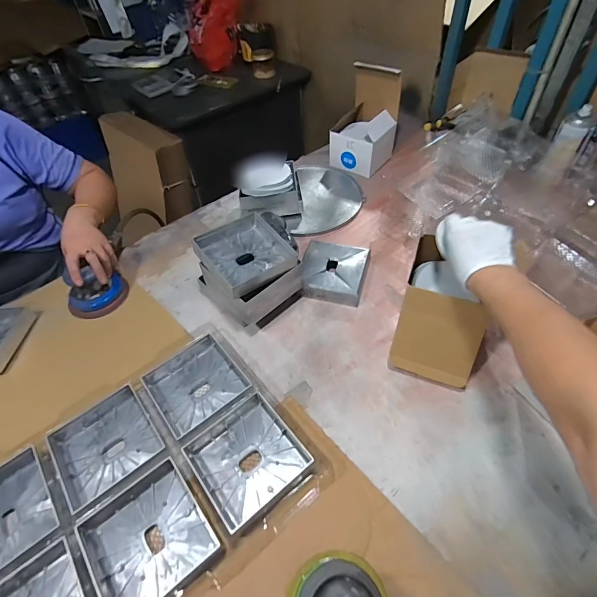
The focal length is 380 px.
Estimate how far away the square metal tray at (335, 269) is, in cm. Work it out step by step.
Edge pixels: (300, 265), (364, 279)
True span ≈ 13.3 cm
Apparent span = √((364 − 300)² + (279 − 265)²) = 66 px
Depth = focal length × true span / apparent span = 380 × 13.3 / 66 = 76.6 cm
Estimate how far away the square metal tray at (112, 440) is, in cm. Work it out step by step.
Edge pixels: (60, 474), (149, 418)
True span ≈ 15.4 cm
Apparent span = √((149 − 60)² + (474 − 418)²) = 105 px
Depth = focal length × true span / apparent span = 380 × 15.4 / 105 = 55.7 cm
